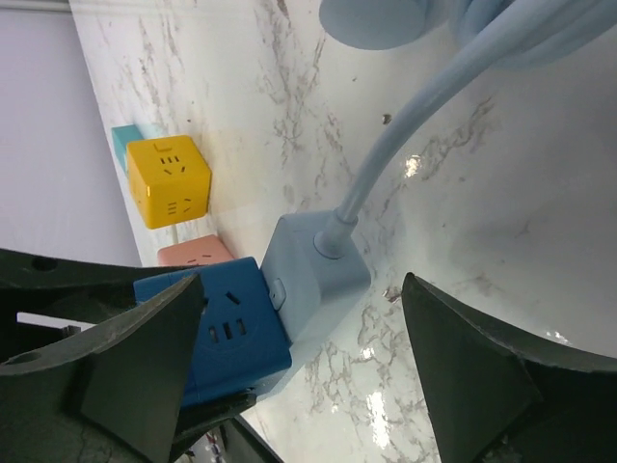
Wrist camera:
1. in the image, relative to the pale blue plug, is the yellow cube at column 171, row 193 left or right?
Left
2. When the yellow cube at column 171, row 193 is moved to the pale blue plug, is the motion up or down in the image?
Down
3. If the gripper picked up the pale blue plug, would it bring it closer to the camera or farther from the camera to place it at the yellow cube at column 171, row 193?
Farther
